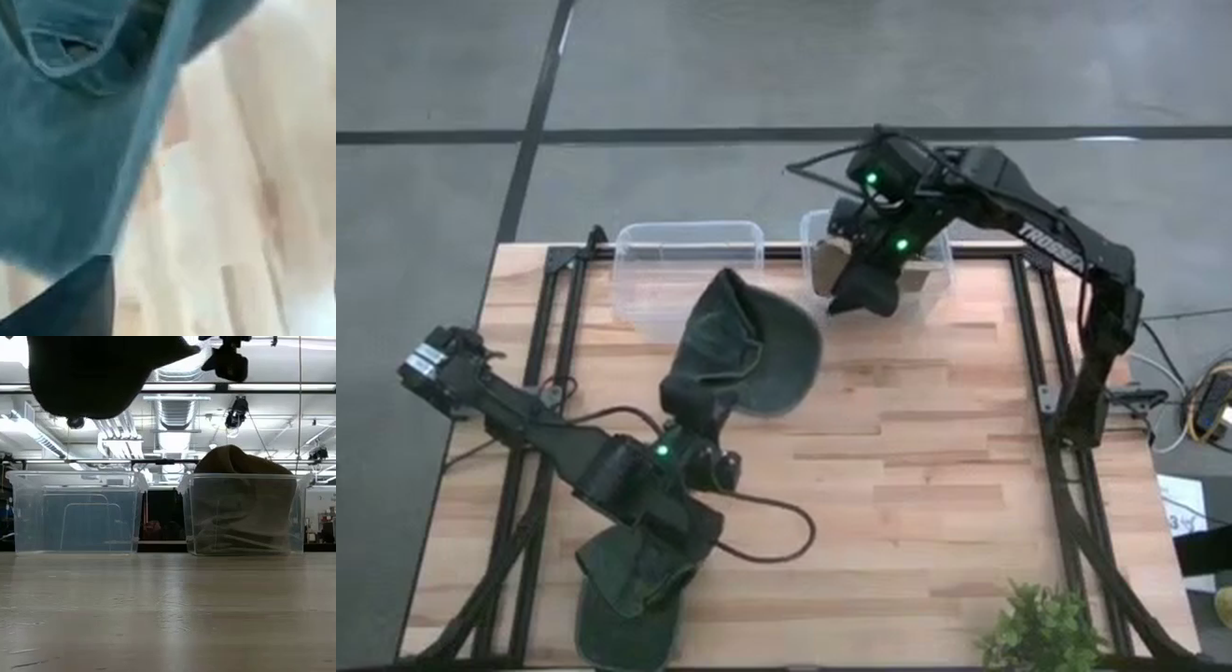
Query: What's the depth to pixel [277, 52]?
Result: Approx. 0.473 m
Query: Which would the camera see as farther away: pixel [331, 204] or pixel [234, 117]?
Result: Pixel [234, 117]
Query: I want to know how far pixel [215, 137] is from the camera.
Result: Approx. 0.484 m
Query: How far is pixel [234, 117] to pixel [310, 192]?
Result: Approx. 0.104 m
